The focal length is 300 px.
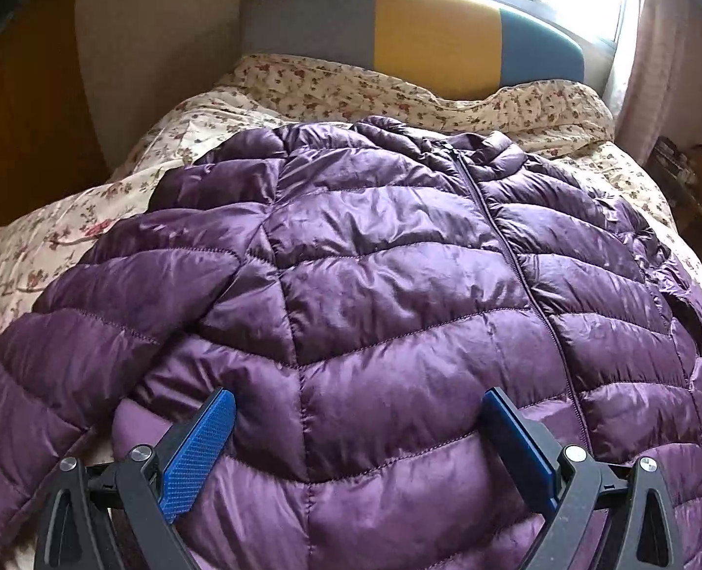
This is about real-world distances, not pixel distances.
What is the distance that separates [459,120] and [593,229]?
2.002ft

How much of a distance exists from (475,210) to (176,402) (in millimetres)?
229

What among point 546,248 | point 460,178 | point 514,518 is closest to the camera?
point 514,518

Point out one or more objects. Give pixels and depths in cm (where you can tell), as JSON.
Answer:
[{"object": "headboard", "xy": [433, 33]}, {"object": "purple jacket", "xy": [384, 284], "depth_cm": 14.4}]

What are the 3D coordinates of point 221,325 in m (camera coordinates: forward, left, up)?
(0.127, 0.059, -0.017)

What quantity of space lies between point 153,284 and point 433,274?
13.9 centimetres

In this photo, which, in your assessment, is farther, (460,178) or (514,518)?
(460,178)

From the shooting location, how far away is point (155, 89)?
0.85 m

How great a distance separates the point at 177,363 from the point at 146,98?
4.418 feet

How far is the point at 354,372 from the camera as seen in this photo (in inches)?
4.54

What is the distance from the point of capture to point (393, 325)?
0.430 feet

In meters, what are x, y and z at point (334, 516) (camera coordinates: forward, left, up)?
(0.080, 0.006, -0.077)

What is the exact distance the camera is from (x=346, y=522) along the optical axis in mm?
78

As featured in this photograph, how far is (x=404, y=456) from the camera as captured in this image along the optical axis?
0.309 feet

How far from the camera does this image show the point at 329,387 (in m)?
0.11

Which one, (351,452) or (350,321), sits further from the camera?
(350,321)

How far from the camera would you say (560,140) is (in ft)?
2.25

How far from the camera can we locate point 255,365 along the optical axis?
116mm
